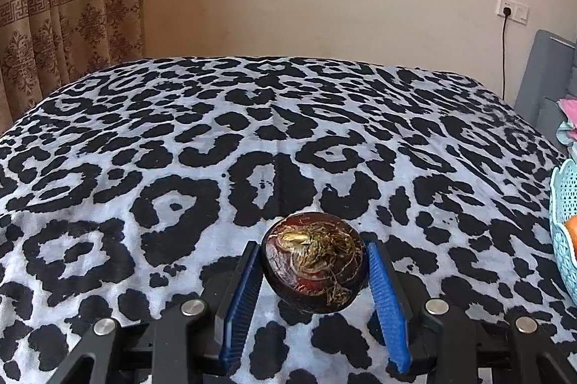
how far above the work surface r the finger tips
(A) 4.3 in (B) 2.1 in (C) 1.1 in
B
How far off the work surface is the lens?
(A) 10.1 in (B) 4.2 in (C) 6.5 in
C
